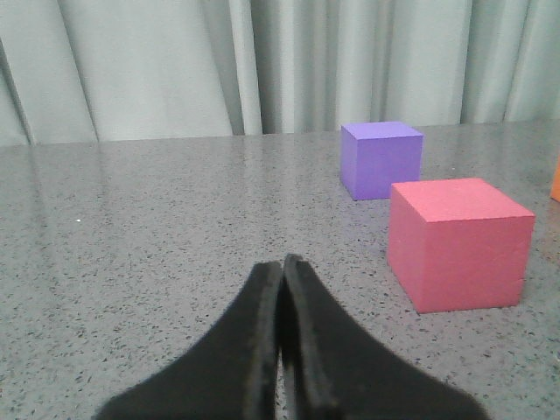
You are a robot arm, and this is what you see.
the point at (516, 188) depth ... 16.5 inches
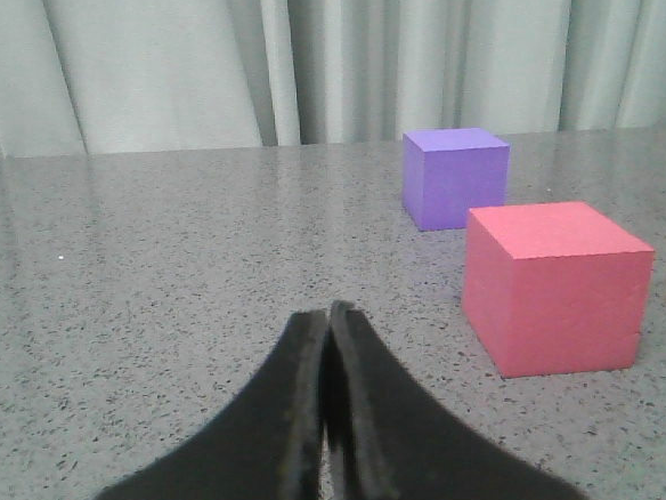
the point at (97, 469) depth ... 8.4 inches
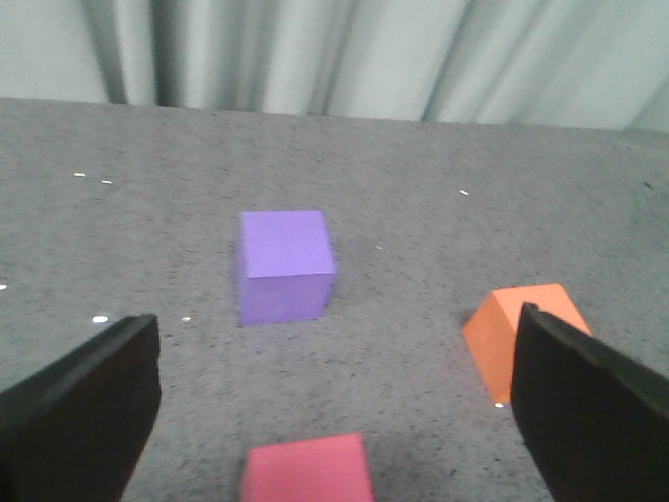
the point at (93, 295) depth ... 14.7 inches
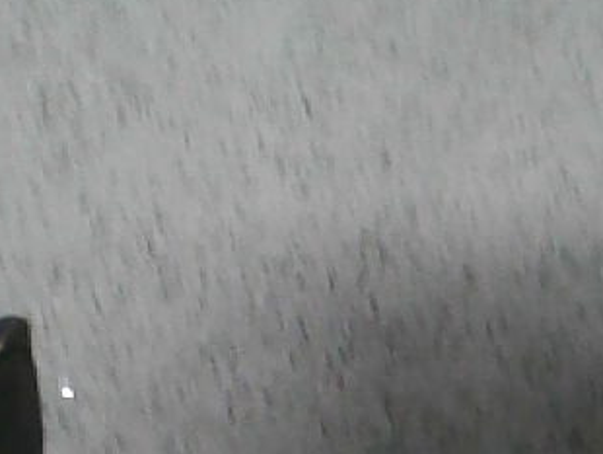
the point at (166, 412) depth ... 9.7 inches
